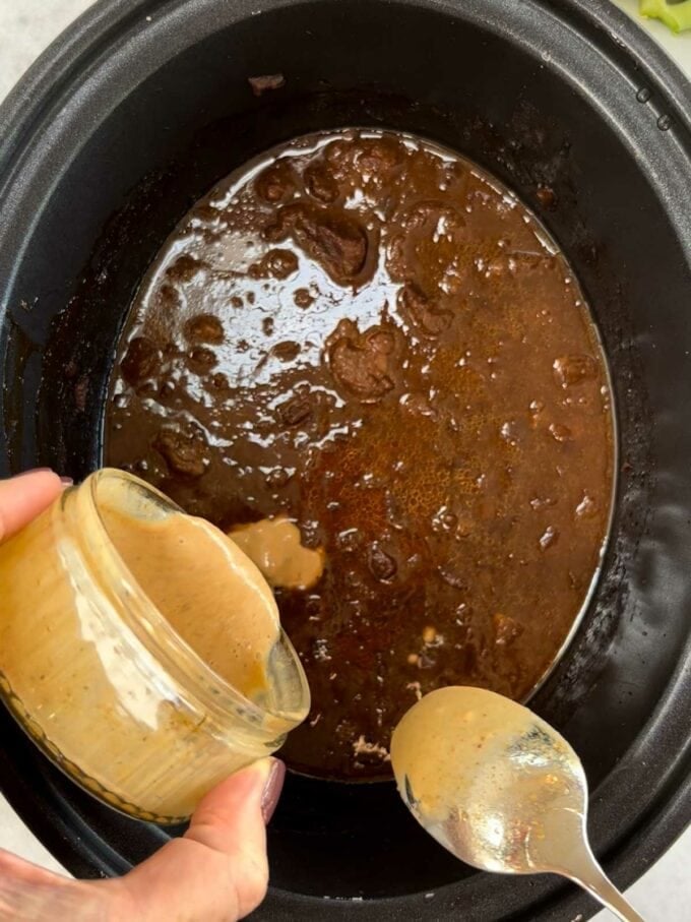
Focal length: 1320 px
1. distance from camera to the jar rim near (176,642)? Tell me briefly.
Depth: 11.9 in.
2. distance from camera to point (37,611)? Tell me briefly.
Depth: 12.2 in.
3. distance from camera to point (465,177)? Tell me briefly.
Depth: 16.8 in.
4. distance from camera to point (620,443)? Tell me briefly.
Depth: 16.7 in.
